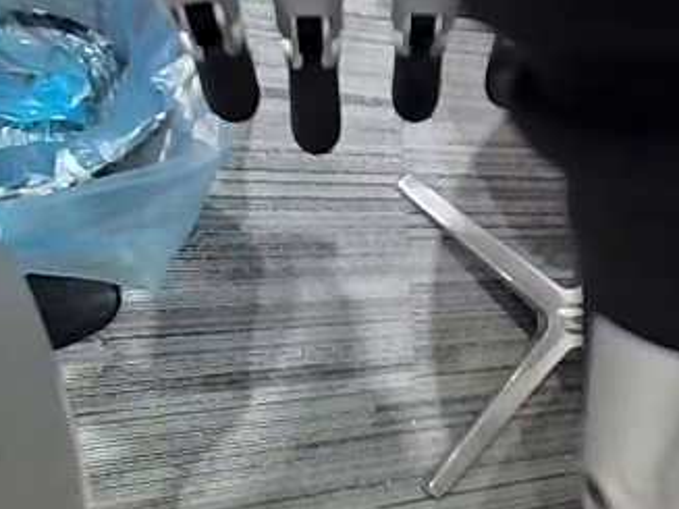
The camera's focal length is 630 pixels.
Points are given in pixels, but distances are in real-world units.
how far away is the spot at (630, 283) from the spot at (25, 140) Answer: 22.5 inches
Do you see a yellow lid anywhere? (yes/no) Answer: No
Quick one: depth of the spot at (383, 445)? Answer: 25.5 inches
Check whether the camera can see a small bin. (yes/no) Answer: Yes
